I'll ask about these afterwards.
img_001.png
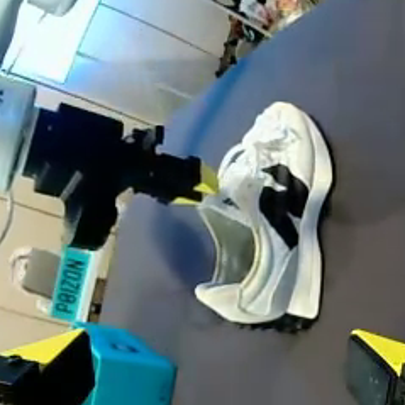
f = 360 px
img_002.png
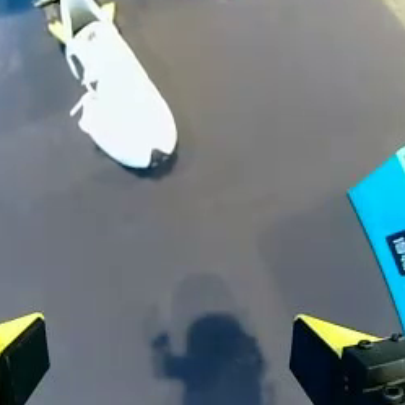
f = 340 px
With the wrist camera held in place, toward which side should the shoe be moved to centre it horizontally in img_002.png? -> right
